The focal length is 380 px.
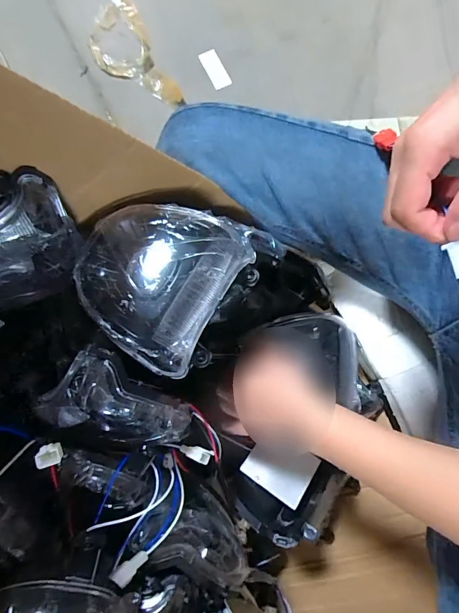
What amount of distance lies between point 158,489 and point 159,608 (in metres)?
0.084

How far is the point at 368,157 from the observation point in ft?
1.216

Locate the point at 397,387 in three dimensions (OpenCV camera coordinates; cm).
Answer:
(20.4, 9.8, 45.9)

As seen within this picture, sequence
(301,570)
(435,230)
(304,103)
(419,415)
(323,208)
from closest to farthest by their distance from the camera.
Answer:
(435,230) < (323,208) < (419,415) < (301,570) < (304,103)

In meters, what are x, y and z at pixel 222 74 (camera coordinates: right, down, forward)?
(-0.016, -0.518, 0.847)

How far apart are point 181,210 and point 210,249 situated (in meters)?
0.045

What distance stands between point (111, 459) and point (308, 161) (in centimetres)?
32.1

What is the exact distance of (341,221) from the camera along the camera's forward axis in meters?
0.390

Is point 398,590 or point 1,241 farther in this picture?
point 398,590

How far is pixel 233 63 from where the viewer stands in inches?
34.26

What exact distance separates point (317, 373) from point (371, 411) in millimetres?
138

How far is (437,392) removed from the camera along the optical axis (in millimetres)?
455

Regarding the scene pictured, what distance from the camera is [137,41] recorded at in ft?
2.902

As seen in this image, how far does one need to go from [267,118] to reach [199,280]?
19.4cm

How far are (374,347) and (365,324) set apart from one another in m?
0.030

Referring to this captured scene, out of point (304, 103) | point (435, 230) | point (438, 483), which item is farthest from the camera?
point (304, 103)

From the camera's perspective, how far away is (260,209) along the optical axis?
0.396m

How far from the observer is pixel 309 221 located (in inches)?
15.64

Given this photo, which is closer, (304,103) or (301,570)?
(301,570)

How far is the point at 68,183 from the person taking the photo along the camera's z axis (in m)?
0.295

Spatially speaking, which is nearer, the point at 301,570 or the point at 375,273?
the point at 375,273

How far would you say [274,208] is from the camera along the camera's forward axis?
0.393 m

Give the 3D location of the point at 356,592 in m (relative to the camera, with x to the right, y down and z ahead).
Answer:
(0.146, 0.328, 0.436)
